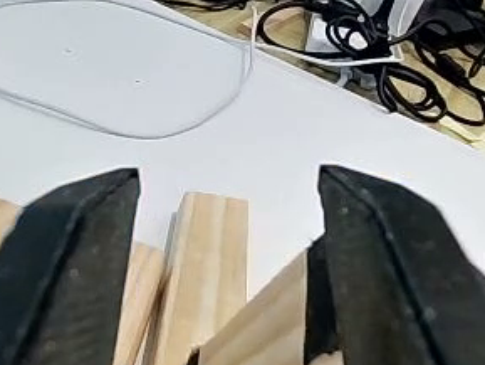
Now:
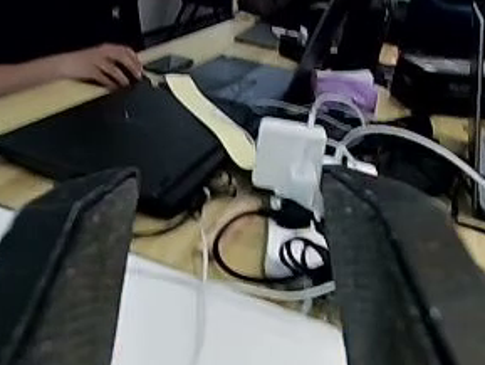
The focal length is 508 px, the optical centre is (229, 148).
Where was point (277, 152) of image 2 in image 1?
out of view
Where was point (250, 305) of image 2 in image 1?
[291, 70]
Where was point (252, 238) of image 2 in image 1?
[293, 29]
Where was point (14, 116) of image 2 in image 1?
out of view
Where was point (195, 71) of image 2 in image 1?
out of view
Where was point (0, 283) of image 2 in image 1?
on the gripper
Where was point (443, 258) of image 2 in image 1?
on the gripper
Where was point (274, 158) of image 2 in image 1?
out of view
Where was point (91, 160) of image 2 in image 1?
out of view
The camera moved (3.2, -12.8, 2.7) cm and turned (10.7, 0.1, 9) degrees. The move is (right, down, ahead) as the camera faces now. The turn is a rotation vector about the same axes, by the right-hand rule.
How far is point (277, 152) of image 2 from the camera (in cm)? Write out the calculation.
In image 1: out of view, so can't triangulate
Depth ≈ 57.0 cm
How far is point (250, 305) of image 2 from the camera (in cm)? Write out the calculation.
In image 1: (291, 70)
Lens distortion: small
Corrected for the turn = (291, 70) rotated by (-10.7, -0.1, -9) degrees = (284, 157)
Shift in y = 157 - 305 = -148 px
Pixels from centre = 157 - 148 = 9 px
Depth = (focal length · move down - pixels from centre · move ahead) / shift = (508 · (-12.8) - 9 · 2.7) / (-148) = (-6502.4 - 24.3) / (-148) = -6526.7 / (-148) = 44.1 cm
